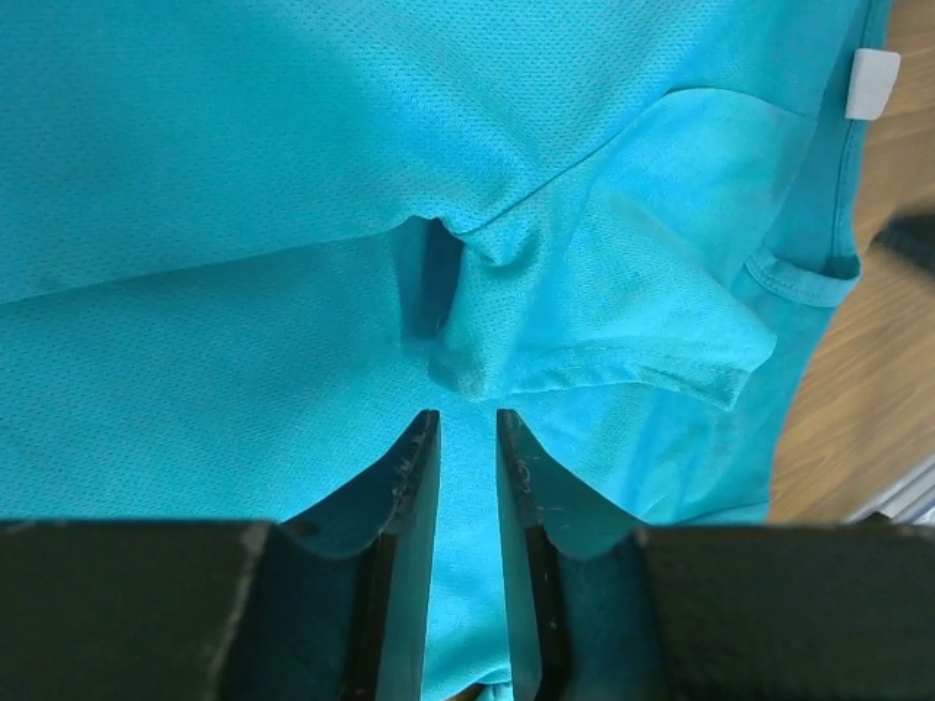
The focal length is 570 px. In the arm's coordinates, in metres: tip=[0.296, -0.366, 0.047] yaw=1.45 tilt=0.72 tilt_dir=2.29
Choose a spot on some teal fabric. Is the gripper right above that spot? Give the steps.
Teal fabric: at (297, 222)
Spot straight below the gripper: (410, 374)
Gap right in the image ≈ -0.031 m
Gap up in the image ≈ 0.050 m
Image right, in the arm's axes = (cos(yaw), sin(yaw)) = (cos(1.45), sin(1.45)) = (0.121, 0.993)
Image up, in the arm's axes = (-sin(yaw), cos(yaw)) = (-0.993, 0.121)
Move = gap right × image right + gap up × image up = -0.031 × (0.121, 0.993) + 0.050 × (-0.993, 0.121) = (-0.053, -0.025) m
Goal = tip + move = (0.296, -0.366) + (-0.053, -0.025) = (0.243, -0.391) m
Length of the move = √((-0.053)² + (-0.025)²) = 0.059 m
Lined up (within 0.02 m)? 0.059 ≥ 0.02, so no
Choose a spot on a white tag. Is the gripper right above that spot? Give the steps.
White tag: at (874, 72)
Spot straight below the gripper: (410, 374)
Gap right in the image ≈ 0.194 m
Gap up in the image ≈ 0.090 m
Image right, in the arm's axes = (cos(yaw), sin(yaw)) = (cos(1.45), sin(1.45)) = (0.121, 0.993)
Image up, in the arm's axes = (-sin(yaw), cos(yaw)) = (-0.993, 0.121)
Move = gap right × image right + gap up × image up = 0.194 × (0.121, 0.993) + 0.090 × (-0.993, 0.121) = (-0.066, 0.204) m
Goal = tip + move = (0.296, -0.366) + (-0.066, 0.204) = (0.230, -0.162) m
Length of the move = √((-0.066)² + 0.204²) = 0.214 m
Lined up (within 0.02 m)? 0.214 ≥ 0.02, so no
